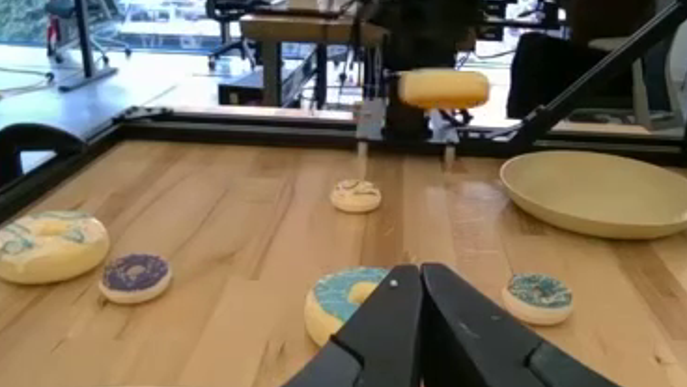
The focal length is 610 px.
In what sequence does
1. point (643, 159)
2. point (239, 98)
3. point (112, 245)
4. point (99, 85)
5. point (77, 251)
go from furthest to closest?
1. point (99, 85)
2. point (239, 98)
3. point (643, 159)
4. point (112, 245)
5. point (77, 251)

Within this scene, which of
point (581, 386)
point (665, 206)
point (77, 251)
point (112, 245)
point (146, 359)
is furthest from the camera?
point (665, 206)

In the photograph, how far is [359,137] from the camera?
75.4cm

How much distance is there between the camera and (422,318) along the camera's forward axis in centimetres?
8.3

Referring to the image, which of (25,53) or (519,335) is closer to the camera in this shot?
(519,335)

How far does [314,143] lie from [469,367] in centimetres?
70.6

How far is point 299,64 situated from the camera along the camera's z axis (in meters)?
2.89

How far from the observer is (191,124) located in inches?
31.55

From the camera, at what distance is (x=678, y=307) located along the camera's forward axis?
1.441 feet

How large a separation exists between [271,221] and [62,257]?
7.18 inches

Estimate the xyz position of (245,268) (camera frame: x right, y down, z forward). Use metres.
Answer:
(-0.078, 0.060, 0.488)

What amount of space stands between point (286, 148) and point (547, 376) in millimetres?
716

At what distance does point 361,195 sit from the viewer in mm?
595

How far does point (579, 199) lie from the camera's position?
2.041ft

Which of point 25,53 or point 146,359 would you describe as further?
point 25,53

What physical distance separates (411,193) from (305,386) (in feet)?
1.90

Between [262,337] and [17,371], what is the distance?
0.479ft

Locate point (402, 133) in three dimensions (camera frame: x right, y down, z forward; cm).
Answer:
(7.5, -7.5, 76.2)

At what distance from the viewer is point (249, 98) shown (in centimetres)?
270.8

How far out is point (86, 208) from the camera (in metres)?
0.59

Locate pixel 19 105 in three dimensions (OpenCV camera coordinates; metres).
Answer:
(-1.924, -0.523, 3.658)

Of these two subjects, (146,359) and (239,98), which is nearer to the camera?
(146,359)

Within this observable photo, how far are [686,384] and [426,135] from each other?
455 millimetres
